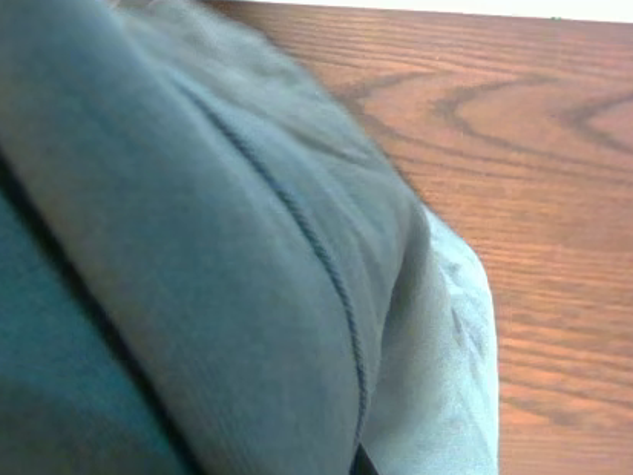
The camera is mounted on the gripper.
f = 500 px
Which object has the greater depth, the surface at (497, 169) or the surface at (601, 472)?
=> the surface at (497, 169)
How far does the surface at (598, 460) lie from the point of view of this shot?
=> 37.6cm
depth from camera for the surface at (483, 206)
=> 42.2cm
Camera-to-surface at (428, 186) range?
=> 42.3cm
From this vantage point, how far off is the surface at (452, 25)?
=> 46.7cm
